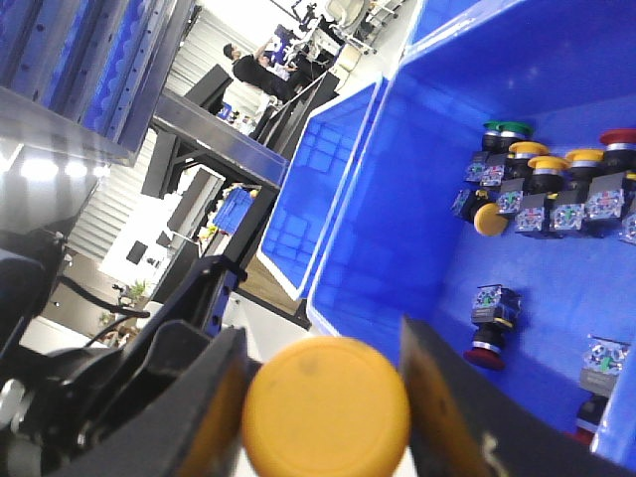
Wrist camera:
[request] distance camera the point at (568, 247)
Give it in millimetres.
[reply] 445 millimetres, roughly.
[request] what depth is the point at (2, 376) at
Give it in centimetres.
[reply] Maybe 19.1 centimetres.
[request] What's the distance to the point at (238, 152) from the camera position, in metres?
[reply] Somewhere near 1.062 metres.
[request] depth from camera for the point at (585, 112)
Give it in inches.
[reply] I'd estimate 19.1 inches.
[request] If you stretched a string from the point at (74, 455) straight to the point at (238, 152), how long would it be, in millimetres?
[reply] Looks like 922 millimetres.
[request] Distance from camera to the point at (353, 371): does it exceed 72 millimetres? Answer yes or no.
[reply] yes
